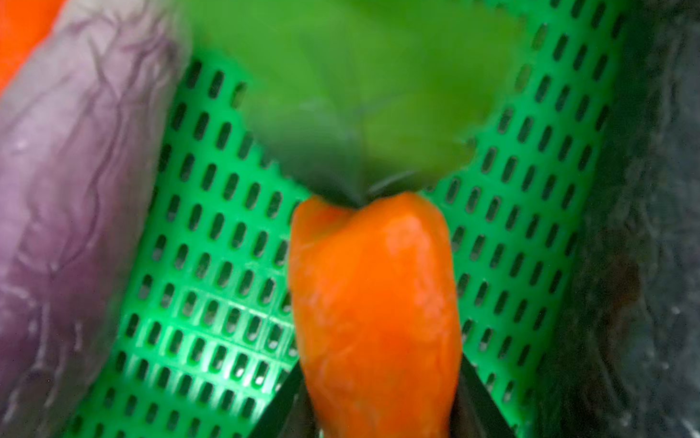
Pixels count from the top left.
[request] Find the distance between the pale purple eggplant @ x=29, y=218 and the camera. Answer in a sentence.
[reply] The pale purple eggplant @ x=29, y=218 sits about 0.069 m away.
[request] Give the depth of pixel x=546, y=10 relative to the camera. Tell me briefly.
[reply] 0.080 m, roughly.
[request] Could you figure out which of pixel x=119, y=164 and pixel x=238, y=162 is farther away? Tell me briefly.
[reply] Pixel x=238, y=162.
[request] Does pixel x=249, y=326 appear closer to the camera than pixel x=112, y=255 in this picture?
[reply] Nope.
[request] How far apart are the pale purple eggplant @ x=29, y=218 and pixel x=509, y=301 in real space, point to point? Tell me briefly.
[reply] About 0.115 m, straight-line.
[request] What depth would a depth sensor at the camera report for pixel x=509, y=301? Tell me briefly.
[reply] Roughly 0.095 m.
